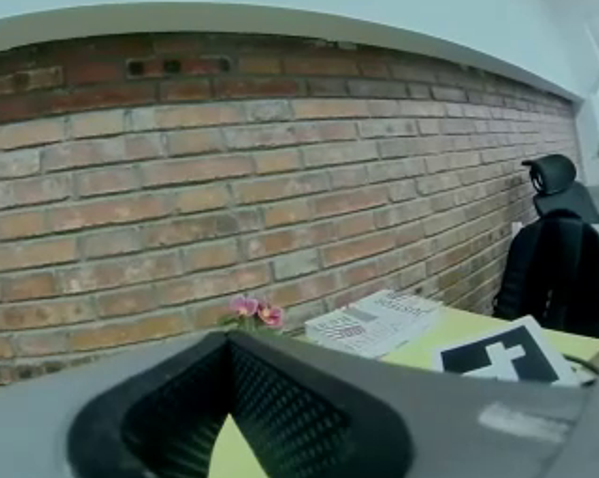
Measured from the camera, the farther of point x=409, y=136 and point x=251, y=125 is point x=409, y=136.
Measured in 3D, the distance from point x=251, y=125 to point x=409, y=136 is 499 millimeters.
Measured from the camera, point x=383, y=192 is 768 millimeters away.
